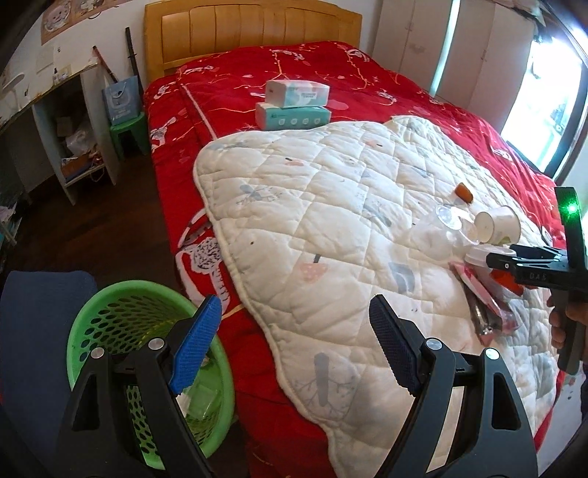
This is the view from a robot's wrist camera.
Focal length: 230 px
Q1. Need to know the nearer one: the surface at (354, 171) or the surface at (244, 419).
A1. the surface at (244, 419)

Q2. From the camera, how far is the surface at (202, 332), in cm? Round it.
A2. around 9 cm

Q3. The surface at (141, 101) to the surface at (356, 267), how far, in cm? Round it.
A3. around 160 cm

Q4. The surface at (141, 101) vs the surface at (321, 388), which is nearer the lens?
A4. the surface at (321, 388)

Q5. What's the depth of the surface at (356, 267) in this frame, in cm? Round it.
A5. around 21 cm

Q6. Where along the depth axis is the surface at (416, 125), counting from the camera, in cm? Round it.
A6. around 55 cm

